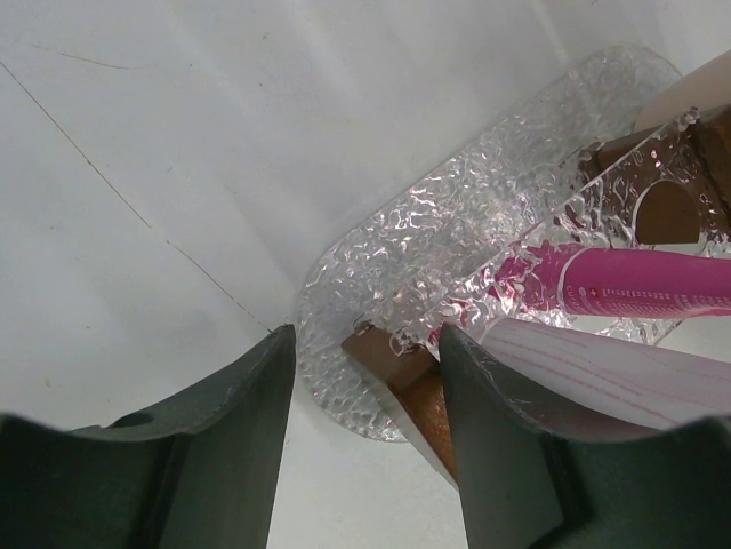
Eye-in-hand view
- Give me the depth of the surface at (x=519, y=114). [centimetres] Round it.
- 24 centimeters
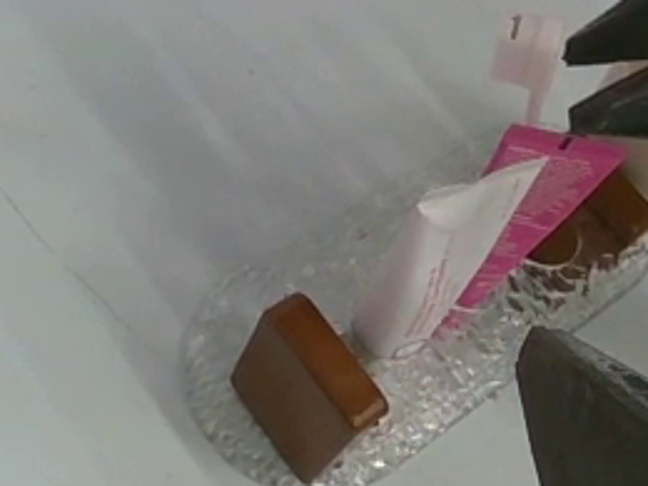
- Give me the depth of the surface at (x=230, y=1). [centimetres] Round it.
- 56 centimeters
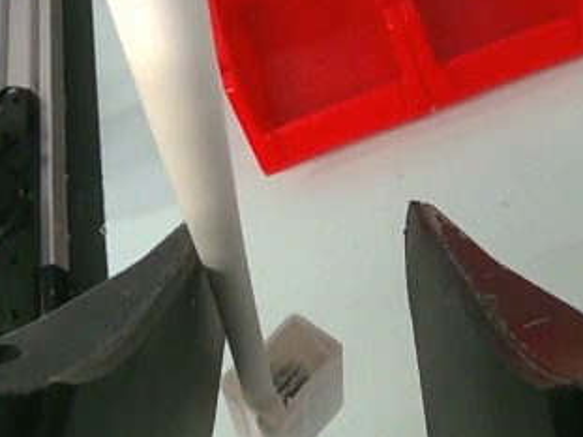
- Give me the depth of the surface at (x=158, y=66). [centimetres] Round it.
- 8 centimeters
